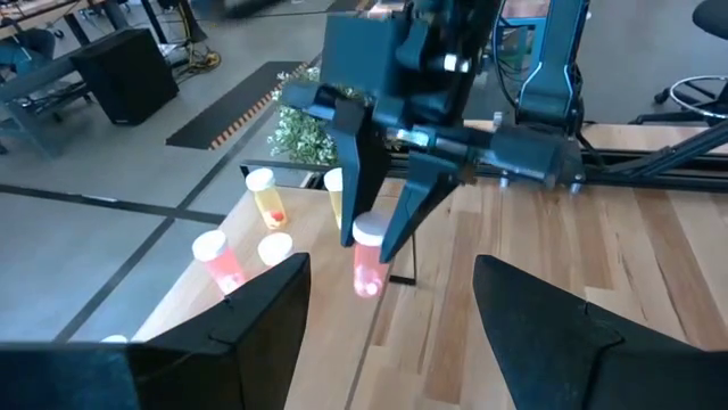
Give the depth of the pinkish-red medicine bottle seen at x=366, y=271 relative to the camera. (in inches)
10.1 in

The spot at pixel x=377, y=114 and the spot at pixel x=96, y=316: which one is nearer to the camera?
the spot at pixel x=377, y=114

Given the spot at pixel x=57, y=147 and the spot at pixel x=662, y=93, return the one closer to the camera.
the spot at pixel x=662, y=93

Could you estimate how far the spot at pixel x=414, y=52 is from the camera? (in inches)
6.9 in

